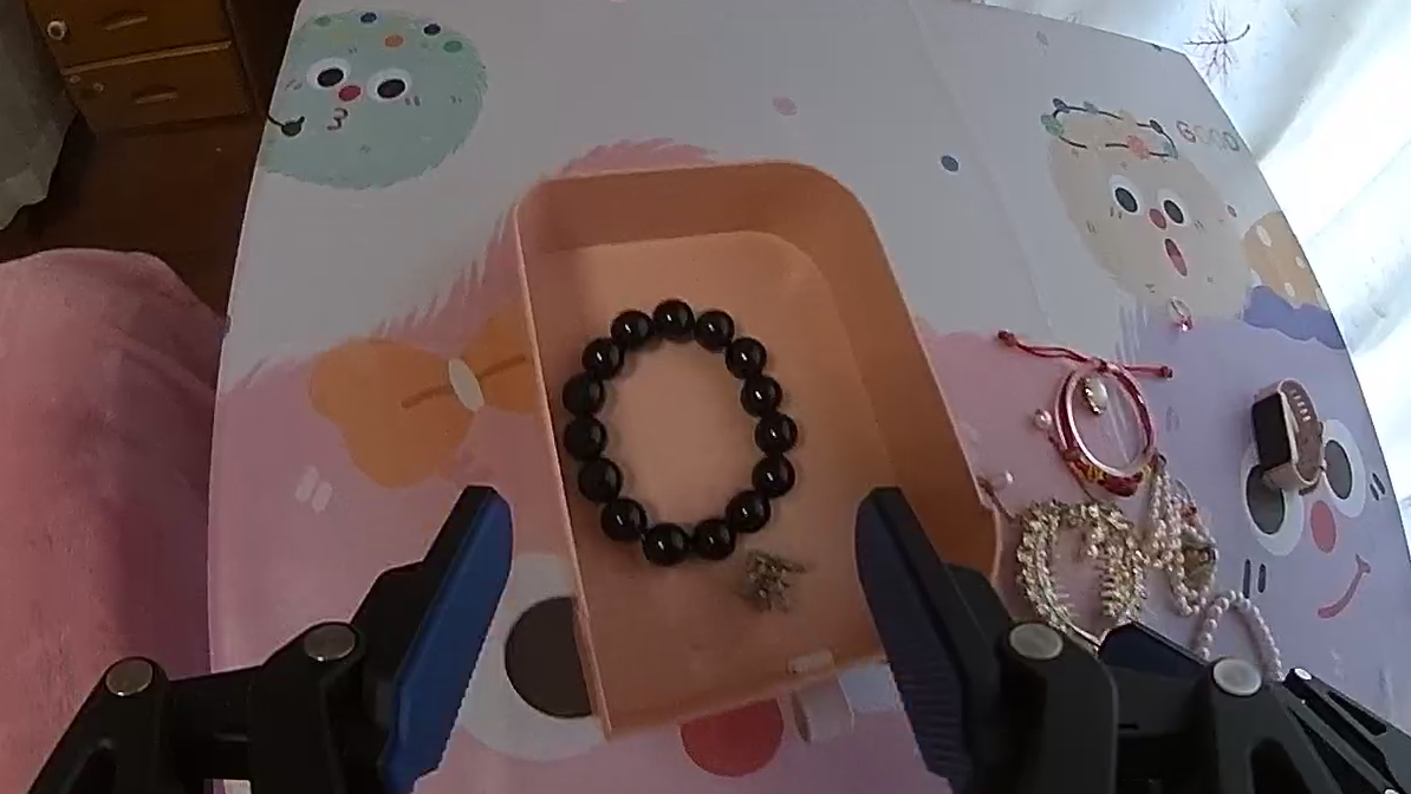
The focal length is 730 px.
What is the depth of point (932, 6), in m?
0.430
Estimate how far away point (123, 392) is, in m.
0.377
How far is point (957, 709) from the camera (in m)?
0.070
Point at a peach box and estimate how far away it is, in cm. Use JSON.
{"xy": [774, 243], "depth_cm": 30.3}
